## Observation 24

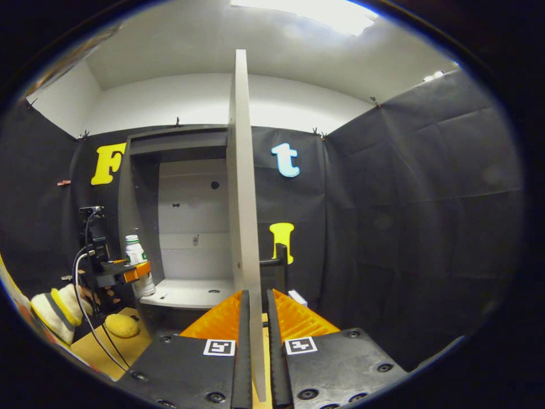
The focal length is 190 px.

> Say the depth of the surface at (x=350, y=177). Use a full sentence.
Measured from the camera, the surface at (x=350, y=177) is 93.0 centimetres away.
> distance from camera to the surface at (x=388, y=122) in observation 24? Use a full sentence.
The surface at (x=388, y=122) in observation 24 is at a depth of 65.7 centimetres.
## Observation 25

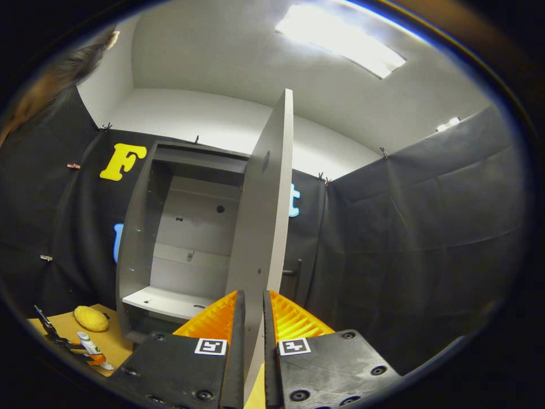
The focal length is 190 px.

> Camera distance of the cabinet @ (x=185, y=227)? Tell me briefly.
The camera is separated from the cabinet @ (x=185, y=227) by 54.5 centimetres.
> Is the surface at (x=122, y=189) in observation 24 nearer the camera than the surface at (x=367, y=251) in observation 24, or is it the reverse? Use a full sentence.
In the depth comparison of the surface at (x=122, y=189) in observation 24 and the surface at (x=367, y=251) in observation 24, the closer one is the surface at (x=122, y=189) in observation 24.
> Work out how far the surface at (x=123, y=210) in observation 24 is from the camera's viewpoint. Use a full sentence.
Relative to the camera, the surface at (x=123, y=210) in observation 24 sits at a depth of 32.2 centimetres.
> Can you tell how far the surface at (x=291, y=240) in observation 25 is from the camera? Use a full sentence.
Along the camera's viewing axis, the surface at (x=291, y=240) in observation 25 is 106.1 centimetres out.
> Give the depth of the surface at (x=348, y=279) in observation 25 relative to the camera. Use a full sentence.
From the look of it, the surface at (x=348, y=279) in observation 25 is 79.8 centimetres from the camera.
